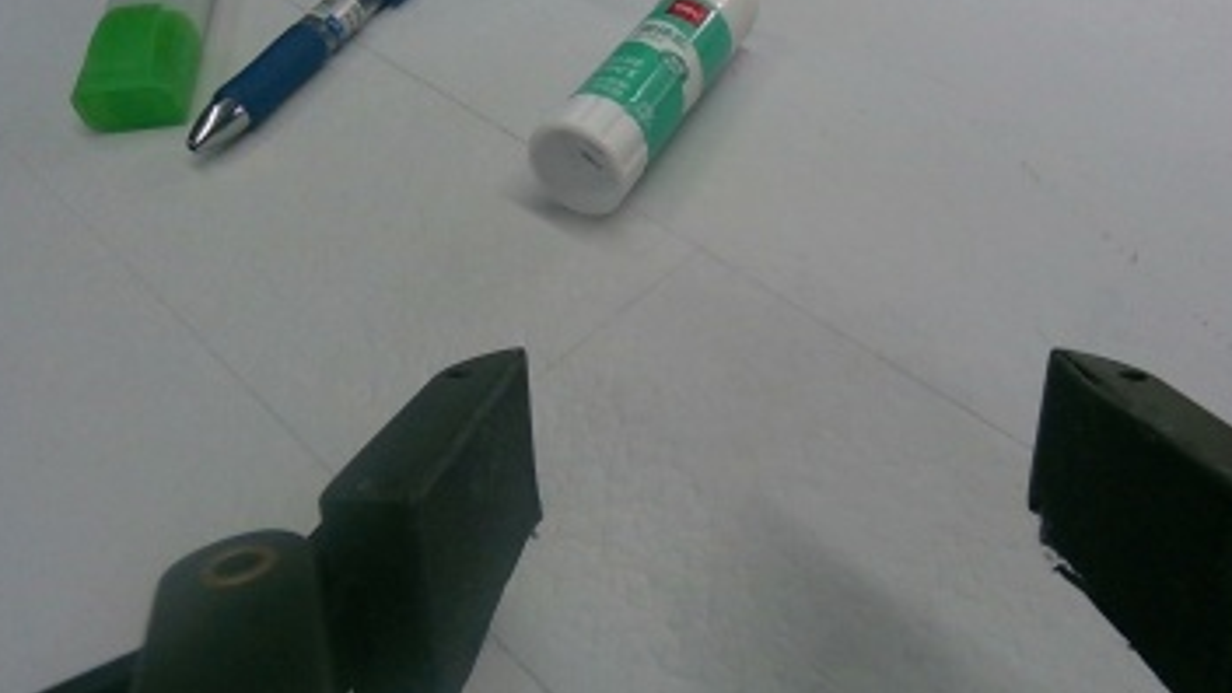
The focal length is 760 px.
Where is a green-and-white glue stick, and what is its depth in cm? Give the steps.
Position in the image: (645, 85)
Edges: (613, 54), (685, 121)
Apparent size = √((685 - 613)² + (121 - 54)²) = 98 px
True size ≈ 2.4 cm
Distance = focal length × true size / apparent size = 760 × 2.4 / 98 = 18.6 cm
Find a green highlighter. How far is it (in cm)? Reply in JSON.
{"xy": [145, 29], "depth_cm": 20.7}
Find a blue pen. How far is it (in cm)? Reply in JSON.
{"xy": [323, 36], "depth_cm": 22.2}
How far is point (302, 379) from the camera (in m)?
0.15
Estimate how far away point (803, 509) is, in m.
0.14
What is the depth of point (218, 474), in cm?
14.0
